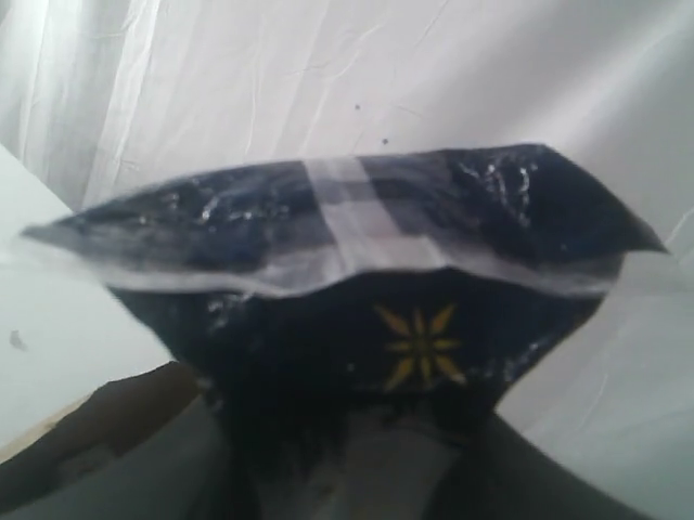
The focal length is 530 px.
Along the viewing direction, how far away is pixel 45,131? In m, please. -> Roughly 1.109m.
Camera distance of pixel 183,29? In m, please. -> Roughly 0.828m.
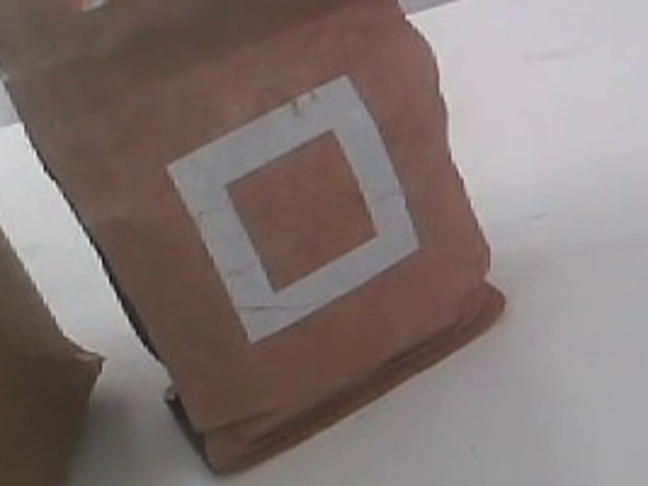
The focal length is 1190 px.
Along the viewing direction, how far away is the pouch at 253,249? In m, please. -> Roughly 0.394m.
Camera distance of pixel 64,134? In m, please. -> Roughly 0.372m.
